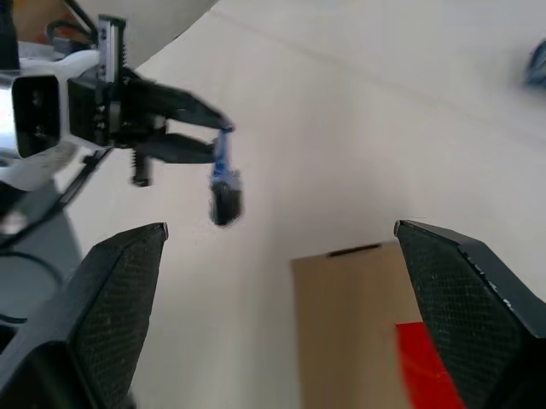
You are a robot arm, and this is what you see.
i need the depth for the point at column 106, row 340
~6.3 centimetres
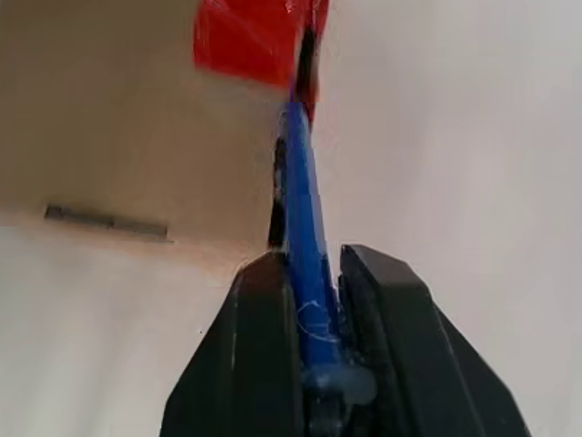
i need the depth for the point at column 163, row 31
~16.4 centimetres
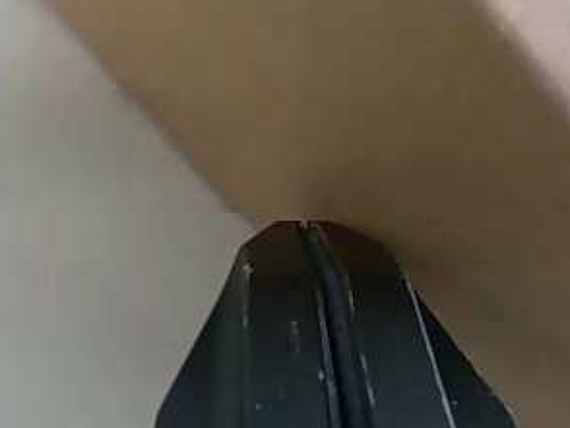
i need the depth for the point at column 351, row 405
~6.3 centimetres
